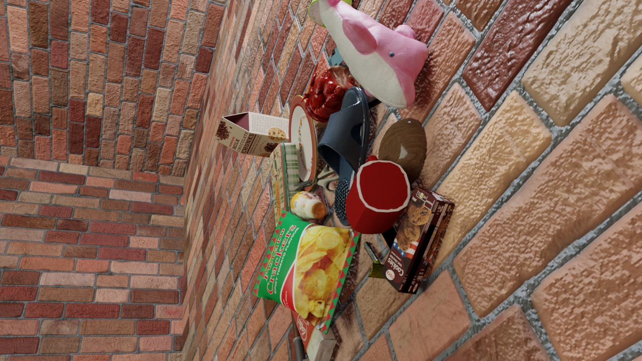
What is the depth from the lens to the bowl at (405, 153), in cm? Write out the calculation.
Opposite edges: (409, 118), (409, 183)
Actual size parallel to the image plane ≈ 10.6 cm
Apparent size = 183 - 118 = 65 px
Focal length ≈ 460 px
Depth = focal length * actual size / apparent size = 460 * 10.6 / 65 = 75.0 cm
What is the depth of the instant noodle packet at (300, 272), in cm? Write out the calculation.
Opposite edges: (334, 227), (302, 321)
Actual size parallel to the image plane ≈ 20.2 cm
Apparent size = sqrt((334 - 302)^2 + (321 - 227)^2) = 99 px
Depth = focal length * actual size / apparent size = 460 * 20.2 / 99 = 93.9 cm
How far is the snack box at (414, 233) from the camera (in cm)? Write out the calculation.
Opposite edges: (437, 193), (397, 291)
Actual size parallel to the image plane ≈ 14.9 cm
Apparent size = sqrt((437 - 397)^2 + (291 - 193)^2) = 106 px
Depth = focal length * actual size / apparent size = 460 * 14.9 / 106 = 64.7 cm
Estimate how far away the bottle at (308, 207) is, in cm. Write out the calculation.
Opposite edges: (290, 205), (326, 206)
Actual size parallel to the image plane ≈ 7.9 cm
Apparent size = sqrt((326 - 290)^2 + (206 - 205)^2) = 36 px
Depth = focal length * actual size / apparent size = 460 * 7.9 / 36 = 100.9 cm
